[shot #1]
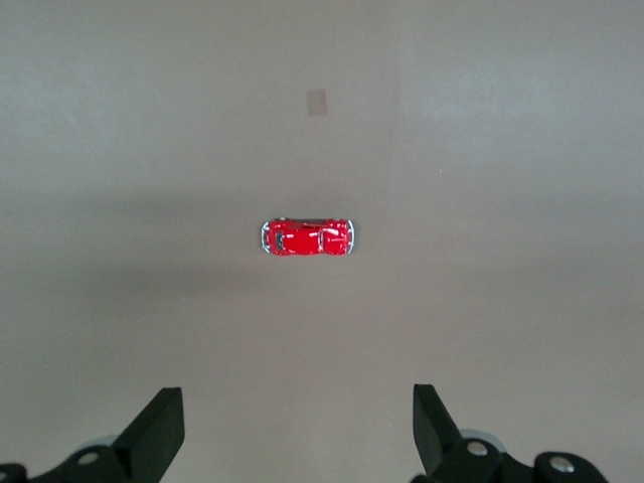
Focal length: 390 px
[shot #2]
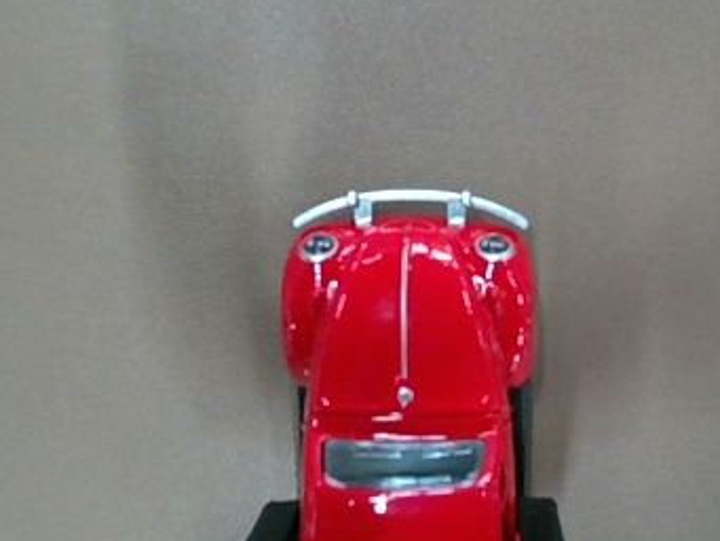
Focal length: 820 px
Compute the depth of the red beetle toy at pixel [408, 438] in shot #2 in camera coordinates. 14.2 cm
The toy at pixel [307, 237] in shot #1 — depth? 48.5 cm
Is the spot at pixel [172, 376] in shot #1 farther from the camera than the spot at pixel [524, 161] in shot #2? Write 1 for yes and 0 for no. 1
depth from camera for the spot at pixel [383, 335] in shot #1 55.1 cm
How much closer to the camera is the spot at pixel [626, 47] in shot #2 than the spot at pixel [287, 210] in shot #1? 35.1 cm
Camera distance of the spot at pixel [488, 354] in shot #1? 56.5 cm
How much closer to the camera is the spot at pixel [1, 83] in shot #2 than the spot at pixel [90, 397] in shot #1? 39.6 cm
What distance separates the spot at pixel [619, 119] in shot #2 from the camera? 15.4 cm
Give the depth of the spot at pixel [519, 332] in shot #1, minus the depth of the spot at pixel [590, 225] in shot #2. 39.9 cm
